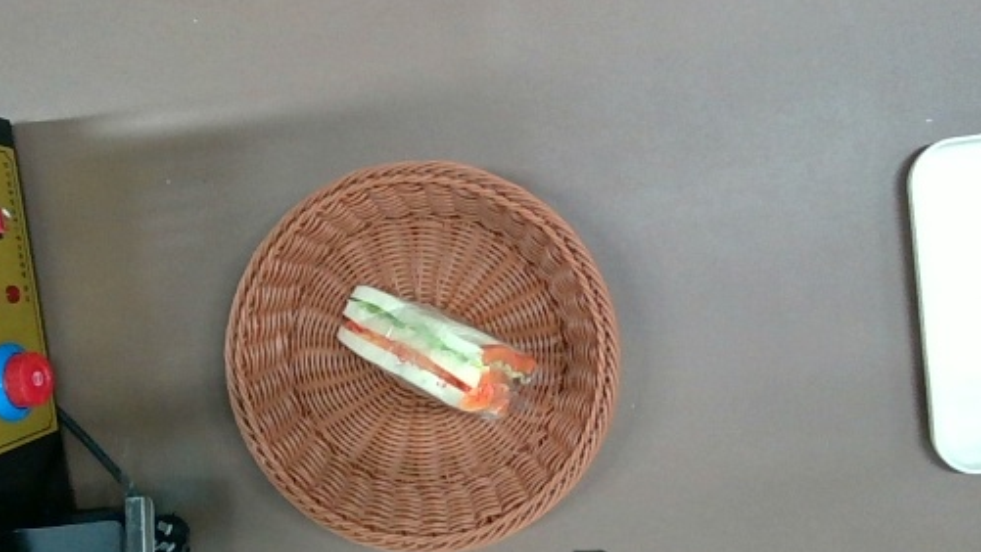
Q1. If you need the shorter item, which of the basket at <320, 472> or the sandwich should you not choose?
A1. the basket

Q2. If a gripper can open just wide enough to grasp the sandwich, can it open wide enough to grasp the basket at <320, 472>?
A2. no

